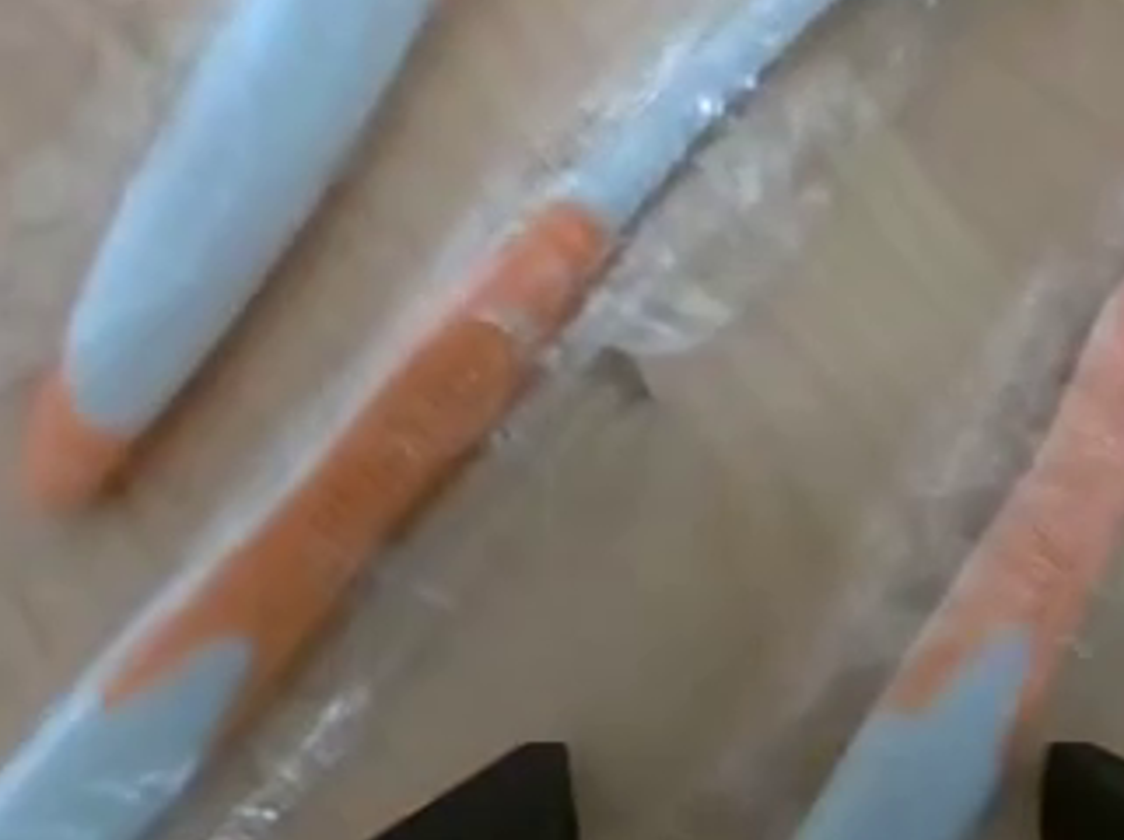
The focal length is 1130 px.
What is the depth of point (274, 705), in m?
0.107
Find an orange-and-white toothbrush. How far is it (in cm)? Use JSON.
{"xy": [201, 659], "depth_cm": 10.5}
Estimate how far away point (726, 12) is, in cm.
10.4
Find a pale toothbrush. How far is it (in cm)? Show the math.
Pixel: (884, 834)
Edges: (972, 561), (1081, 624)
Span in pixels = √((1081 − 972)² + (624 − 561)²) = 126 px
Physical span ≈ 1.2 cm
Distance = focal length × physical span / span in pixels = 1130 × 1.2 / 126 = 10.8 cm
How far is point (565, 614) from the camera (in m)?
0.107
